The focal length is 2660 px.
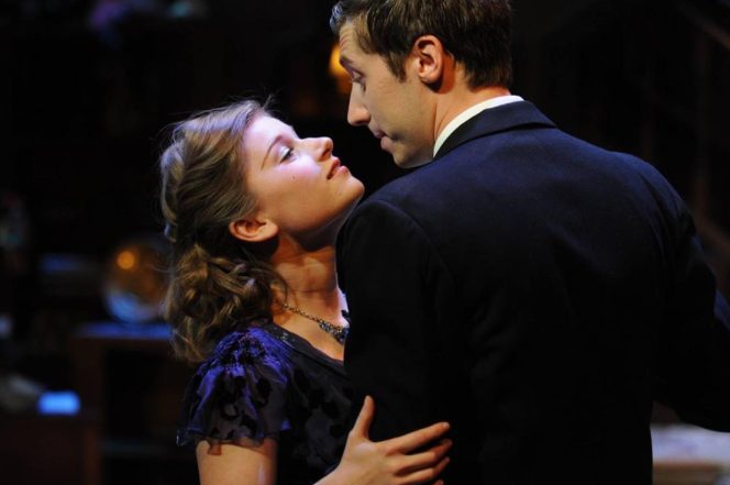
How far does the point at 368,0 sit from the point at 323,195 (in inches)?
29.2

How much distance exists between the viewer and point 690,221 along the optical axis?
318 cm

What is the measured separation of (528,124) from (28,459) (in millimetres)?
7281

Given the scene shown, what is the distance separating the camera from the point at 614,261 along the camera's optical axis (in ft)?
9.59

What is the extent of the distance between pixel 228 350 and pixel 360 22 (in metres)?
0.71

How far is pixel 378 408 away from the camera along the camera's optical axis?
2819 mm

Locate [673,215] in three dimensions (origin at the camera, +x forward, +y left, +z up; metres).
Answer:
(3.13, -0.36, 0.03)

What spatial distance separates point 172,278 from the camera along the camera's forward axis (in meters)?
3.98

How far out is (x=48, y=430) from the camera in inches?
400

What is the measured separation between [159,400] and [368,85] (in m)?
8.28

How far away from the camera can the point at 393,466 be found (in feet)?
9.08

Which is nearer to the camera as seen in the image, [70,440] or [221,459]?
[221,459]

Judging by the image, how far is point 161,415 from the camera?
1126 centimetres

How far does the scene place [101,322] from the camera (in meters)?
13.2

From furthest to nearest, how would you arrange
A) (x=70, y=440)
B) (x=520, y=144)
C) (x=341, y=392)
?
(x=70, y=440)
(x=341, y=392)
(x=520, y=144)

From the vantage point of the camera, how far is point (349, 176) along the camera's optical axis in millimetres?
3811

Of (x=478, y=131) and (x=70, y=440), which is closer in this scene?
(x=478, y=131)

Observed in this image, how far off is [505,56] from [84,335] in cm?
778

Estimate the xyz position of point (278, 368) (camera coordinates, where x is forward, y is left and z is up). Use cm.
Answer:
(360, 12, -17)

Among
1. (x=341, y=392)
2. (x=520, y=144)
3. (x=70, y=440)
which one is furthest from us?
(x=70, y=440)

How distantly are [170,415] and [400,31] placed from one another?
833 cm

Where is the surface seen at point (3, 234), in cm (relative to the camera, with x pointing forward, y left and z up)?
(1300, 176, 4)

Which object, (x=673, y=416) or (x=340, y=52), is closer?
(x=340, y=52)
